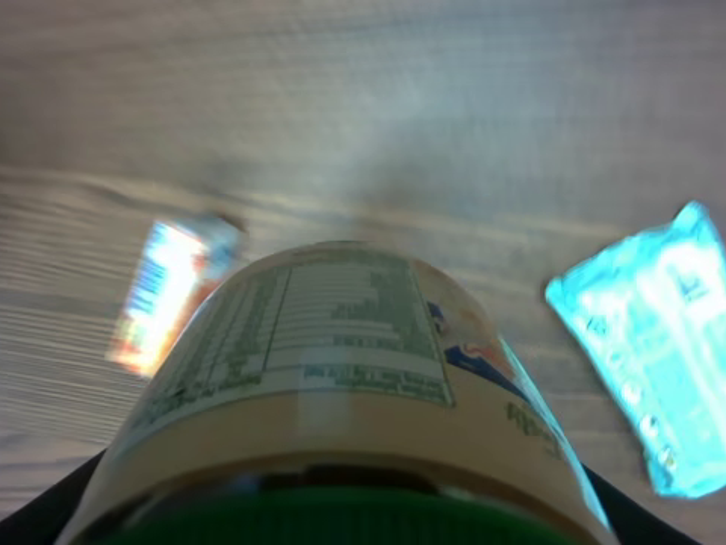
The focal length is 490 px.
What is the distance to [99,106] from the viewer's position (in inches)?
10.22

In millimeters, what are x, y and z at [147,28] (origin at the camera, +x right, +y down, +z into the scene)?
(-113, -129, 251)

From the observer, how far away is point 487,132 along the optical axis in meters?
0.248

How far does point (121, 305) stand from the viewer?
277mm

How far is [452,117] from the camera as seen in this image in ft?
0.815

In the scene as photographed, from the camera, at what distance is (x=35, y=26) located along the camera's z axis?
10.04 inches

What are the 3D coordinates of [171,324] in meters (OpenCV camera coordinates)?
(-0.088, 0.024, 0.223)

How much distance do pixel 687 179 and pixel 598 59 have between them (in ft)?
0.240

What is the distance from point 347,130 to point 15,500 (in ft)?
1.028

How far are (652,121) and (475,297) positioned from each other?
0.395 feet

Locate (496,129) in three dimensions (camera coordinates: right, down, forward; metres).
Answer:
(0.067, -0.072, 0.248)

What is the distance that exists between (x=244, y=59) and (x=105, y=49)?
0.077m

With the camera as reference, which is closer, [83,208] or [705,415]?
[705,415]

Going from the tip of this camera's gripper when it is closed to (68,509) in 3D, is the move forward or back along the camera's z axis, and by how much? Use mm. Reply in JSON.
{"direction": "back", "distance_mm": 35}

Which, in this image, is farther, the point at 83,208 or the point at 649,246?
the point at 83,208

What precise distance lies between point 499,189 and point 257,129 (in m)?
0.129

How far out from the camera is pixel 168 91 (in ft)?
0.839

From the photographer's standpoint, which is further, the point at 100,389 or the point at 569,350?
the point at 100,389

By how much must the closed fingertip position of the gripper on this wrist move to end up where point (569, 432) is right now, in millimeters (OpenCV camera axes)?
(116, 52, 175)

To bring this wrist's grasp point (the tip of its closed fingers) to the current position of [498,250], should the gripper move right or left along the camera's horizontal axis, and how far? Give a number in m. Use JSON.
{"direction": "right", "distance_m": 0.074}

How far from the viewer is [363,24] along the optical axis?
0.801 ft

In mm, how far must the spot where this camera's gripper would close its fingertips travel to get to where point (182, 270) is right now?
149

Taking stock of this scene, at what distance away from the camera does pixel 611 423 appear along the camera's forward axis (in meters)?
0.267

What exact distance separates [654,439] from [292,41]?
266mm

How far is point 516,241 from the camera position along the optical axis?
256 millimetres
